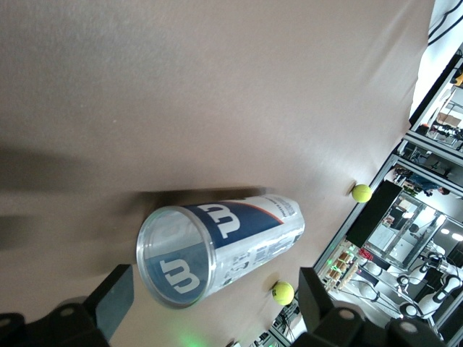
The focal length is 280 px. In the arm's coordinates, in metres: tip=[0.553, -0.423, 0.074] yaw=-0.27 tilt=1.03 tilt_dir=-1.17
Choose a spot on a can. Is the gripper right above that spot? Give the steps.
Can: at (195, 249)
Spot straight below the gripper: (137, 206)
Error right in the picture ≈ 0.013 m
Error up in the picture ≈ -0.023 m
Picture right, in the arm's axes = (cos(yaw), sin(yaw)) = (cos(-0.27), sin(-0.27)) = (0.964, -0.267)
Picture up, in the arm's axes = (-sin(yaw), cos(yaw)) = (0.267, 0.964)
Move = error right × picture right + error up × picture up = 0.013 × (0.964, -0.267) + (-0.023) × (0.267, 0.964) = (0.006, -0.026) m
Target = tip + move = (0.553, -0.423) + (0.006, -0.026) = (0.559, -0.449) m
Distance to move = √(0.006² + (-0.026)²) = 0.027 m
Lined up (within 0.02 m)? 0.027 ≥ 0.02, so no
